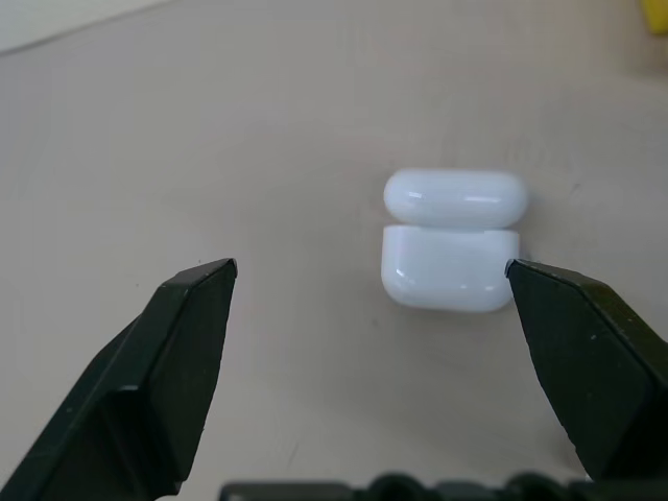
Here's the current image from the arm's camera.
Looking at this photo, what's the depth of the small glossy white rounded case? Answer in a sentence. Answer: The camera sees the small glossy white rounded case at a depth of 14.6 centimeters.
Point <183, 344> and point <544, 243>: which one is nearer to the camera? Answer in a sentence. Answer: Of point <183, 344> and point <544, 243>, the camera is closer to point <183, 344>.
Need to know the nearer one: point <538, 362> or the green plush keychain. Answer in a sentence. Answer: I don't see any green plush keychain in this image.
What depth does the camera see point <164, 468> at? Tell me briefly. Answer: The photo places point <164, 468> at a depth of 6.6 centimeters.
